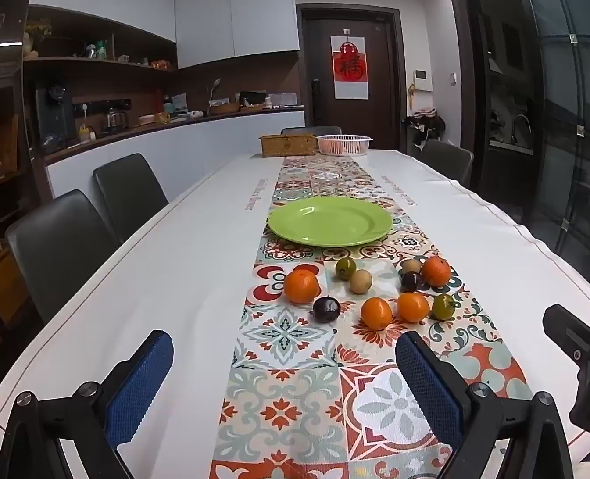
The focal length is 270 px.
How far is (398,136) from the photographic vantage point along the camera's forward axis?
236.5cm

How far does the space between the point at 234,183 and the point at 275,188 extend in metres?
0.171

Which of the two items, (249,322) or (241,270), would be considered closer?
(249,322)

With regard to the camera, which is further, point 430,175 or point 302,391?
point 430,175

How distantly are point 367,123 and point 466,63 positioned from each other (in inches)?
47.04

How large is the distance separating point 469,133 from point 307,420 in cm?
223.7

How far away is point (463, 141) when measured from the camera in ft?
5.630

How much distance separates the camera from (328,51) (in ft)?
6.943

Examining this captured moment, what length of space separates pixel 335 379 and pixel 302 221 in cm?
33.0

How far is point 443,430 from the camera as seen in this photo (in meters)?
0.058

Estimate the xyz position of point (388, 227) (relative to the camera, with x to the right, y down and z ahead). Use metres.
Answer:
(0.154, -0.021, 0.424)

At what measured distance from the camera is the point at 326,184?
74.2cm

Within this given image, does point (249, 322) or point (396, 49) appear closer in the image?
point (249, 322)

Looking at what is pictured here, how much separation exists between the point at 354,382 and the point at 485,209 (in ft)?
1.947

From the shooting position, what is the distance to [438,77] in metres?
1.862

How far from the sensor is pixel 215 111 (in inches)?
81.92

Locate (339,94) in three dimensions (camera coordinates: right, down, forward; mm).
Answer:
(438, -1399, 2311)

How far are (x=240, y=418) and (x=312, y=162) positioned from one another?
988mm

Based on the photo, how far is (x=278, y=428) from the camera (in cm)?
16.8

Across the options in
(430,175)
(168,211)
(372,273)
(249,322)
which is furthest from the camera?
(430,175)

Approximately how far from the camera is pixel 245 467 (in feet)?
0.451

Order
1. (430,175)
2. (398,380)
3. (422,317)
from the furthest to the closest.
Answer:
(430,175) > (422,317) > (398,380)

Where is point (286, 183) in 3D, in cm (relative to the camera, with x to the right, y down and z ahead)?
(-2.5, -16.2, 77.0)
